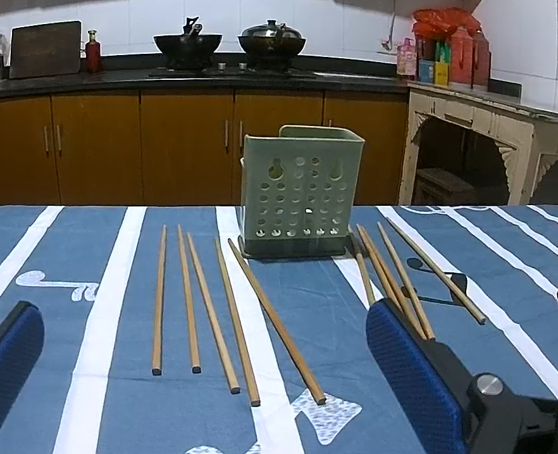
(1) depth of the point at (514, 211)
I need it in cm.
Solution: About 68.2 cm.
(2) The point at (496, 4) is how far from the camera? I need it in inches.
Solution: Looks like 68.8 in.
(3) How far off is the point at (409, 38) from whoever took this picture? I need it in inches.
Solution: Somewhere near 81.2 in.
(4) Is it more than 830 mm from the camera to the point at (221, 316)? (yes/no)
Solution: No.
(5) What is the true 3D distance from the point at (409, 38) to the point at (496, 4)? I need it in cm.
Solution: They're about 62.1 cm apart.
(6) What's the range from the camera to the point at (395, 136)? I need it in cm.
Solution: It's roughly 169.4 cm from the lens.
